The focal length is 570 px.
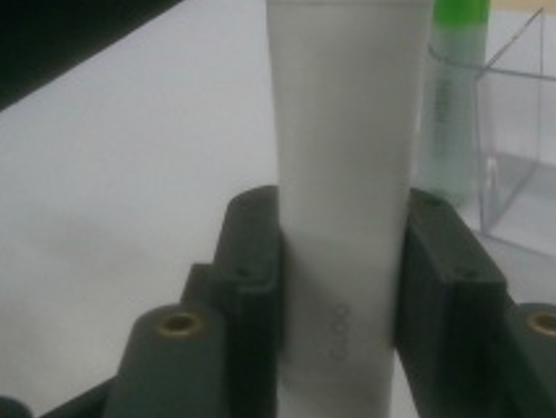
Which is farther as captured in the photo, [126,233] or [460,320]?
[126,233]

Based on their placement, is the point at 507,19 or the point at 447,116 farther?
the point at 507,19

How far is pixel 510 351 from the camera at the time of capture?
0.221ft

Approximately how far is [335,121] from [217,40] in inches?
17.39

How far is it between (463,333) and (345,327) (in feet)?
0.070

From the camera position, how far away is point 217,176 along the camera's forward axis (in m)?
0.341

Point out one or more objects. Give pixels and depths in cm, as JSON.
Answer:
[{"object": "tube", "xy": [345, 77], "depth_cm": 7.5}]

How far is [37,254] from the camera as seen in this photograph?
1.071 ft

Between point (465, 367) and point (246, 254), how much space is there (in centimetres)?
3.3

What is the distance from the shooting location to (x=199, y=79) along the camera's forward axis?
0.447m

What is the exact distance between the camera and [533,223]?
231 millimetres

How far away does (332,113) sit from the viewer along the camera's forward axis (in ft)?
0.254

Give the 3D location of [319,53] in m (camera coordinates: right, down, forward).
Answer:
(0.006, -0.021, 0.074)

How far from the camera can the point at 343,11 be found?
0.071m

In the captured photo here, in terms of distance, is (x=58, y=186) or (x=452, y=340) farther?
(x=58, y=186)

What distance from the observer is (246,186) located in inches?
12.87

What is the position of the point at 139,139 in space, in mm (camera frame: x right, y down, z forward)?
(-97, -49, 397)

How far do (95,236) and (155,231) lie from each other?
0.126ft
